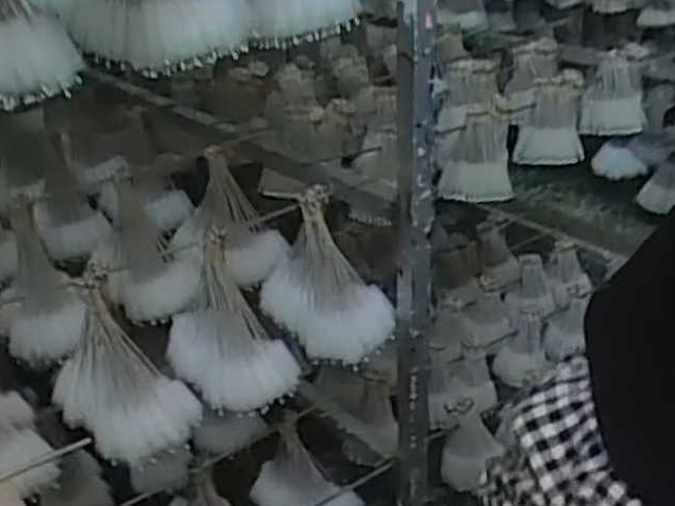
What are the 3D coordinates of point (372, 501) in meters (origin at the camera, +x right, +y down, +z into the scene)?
(0.063, 0.453, 1.501)

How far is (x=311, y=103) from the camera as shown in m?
1.367

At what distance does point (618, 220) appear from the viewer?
2287 millimetres

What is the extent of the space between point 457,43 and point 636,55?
39.9cm

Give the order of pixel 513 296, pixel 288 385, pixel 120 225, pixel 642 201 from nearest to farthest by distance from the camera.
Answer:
pixel 288 385 < pixel 120 225 < pixel 513 296 < pixel 642 201

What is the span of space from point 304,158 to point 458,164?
25.3cm

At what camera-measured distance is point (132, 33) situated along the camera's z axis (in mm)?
739

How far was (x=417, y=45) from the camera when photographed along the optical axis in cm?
85.8

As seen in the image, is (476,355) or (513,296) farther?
(513,296)

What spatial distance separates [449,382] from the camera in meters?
1.354

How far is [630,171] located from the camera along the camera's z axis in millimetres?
2324

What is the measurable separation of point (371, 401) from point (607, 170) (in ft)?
4.498

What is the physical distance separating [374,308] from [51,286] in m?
0.419

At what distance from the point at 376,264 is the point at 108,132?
67.4 centimetres

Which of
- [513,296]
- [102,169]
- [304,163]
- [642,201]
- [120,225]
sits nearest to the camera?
[304,163]

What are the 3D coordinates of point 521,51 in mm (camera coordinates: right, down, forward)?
(310, -340, 1419)

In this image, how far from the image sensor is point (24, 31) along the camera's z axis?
62.2 cm

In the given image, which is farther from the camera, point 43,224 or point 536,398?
point 43,224

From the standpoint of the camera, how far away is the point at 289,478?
1292 mm

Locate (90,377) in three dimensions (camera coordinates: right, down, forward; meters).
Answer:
(-0.263, 0.132, 0.873)

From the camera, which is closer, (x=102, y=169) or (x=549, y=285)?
(x=102, y=169)

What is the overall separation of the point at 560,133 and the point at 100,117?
744mm

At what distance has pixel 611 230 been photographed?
2.299 meters
